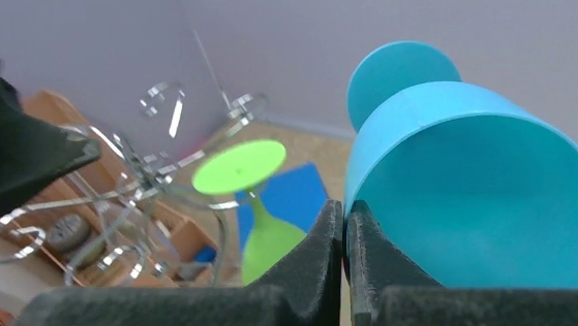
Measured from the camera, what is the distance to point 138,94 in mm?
934

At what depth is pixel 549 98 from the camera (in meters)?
0.600

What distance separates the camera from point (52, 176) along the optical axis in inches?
10.56

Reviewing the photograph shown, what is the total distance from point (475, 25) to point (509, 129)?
0.512 m

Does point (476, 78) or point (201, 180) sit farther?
point (476, 78)

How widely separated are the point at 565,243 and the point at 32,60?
83.8cm

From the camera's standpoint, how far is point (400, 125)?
13.3 centimetres

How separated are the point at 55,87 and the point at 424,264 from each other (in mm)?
799

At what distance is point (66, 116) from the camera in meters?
0.760

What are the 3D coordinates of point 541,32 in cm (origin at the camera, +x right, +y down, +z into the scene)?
(33.1, -17.2, 54.8)

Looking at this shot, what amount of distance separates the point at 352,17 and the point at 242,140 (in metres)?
0.394

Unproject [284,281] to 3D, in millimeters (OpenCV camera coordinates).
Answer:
(0, 22, 83)

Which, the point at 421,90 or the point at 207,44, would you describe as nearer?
the point at 421,90

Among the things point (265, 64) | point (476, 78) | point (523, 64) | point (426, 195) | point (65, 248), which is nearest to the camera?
point (426, 195)

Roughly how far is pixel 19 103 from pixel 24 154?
0.061 m

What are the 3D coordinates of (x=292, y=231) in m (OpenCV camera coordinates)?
(0.004, 0.059, 0.389)

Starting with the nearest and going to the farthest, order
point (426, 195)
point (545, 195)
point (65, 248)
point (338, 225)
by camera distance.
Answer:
point (338, 225)
point (545, 195)
point (426, 195)
point (65, 248)

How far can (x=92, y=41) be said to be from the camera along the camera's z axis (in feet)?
2.778

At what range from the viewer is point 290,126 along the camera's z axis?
3.239ft

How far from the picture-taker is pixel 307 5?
0.759 metres

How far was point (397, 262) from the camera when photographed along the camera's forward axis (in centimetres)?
8.9

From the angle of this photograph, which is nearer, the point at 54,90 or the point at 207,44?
the point at 54,90

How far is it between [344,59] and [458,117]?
69.4 centimetres
